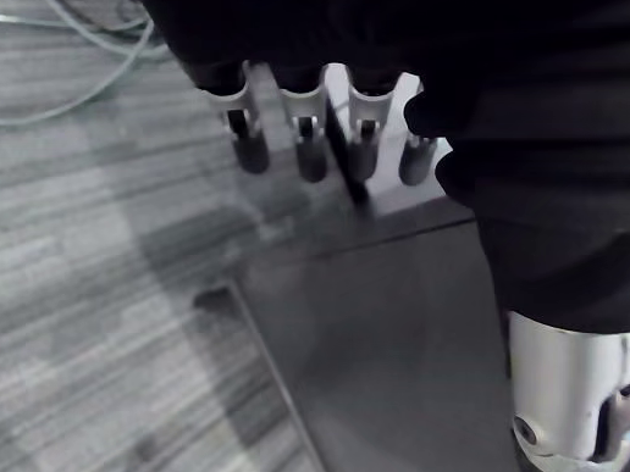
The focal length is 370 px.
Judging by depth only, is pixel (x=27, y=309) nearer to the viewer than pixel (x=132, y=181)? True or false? true
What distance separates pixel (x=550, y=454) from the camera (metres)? 0.085 m
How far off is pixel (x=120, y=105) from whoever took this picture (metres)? 0.661 m
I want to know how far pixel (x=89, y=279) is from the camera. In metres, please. 0.597 m
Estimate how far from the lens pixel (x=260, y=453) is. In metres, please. 0.683 m
